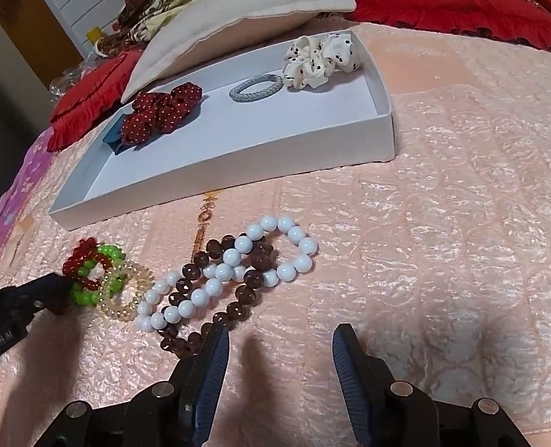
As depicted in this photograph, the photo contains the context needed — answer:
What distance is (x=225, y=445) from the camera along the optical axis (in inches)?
4.12

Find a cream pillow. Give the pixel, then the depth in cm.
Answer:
(243, 13), 35.9 cm

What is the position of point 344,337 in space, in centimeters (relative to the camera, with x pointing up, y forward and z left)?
(-4.1, 10.0, -2.5)

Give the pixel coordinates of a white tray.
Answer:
(253, 154)

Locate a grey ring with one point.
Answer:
[255,87]

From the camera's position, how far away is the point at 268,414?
11.0 cm

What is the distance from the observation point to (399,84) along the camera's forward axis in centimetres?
23.1

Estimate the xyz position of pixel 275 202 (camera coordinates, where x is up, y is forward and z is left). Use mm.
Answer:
(13, 188, 0)

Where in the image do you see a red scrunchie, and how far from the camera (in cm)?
(160, 111), 30.1 cm

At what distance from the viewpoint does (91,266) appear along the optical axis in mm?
214

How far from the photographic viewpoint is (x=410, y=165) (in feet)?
0.558

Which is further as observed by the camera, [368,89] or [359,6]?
[359,6]

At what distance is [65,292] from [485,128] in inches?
13.31

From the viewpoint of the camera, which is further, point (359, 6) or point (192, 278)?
point (359, 6)

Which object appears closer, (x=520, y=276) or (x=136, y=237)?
(x=520, y=276)

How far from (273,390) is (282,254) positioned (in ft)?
0.237

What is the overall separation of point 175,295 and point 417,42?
0.368 m

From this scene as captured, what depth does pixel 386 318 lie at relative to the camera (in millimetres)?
120

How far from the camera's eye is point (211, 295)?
148mm

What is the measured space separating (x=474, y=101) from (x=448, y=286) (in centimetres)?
17.0

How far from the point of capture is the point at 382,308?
124 millimetres

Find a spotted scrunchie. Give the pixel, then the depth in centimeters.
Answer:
(321, 55), 23.9 centimeters
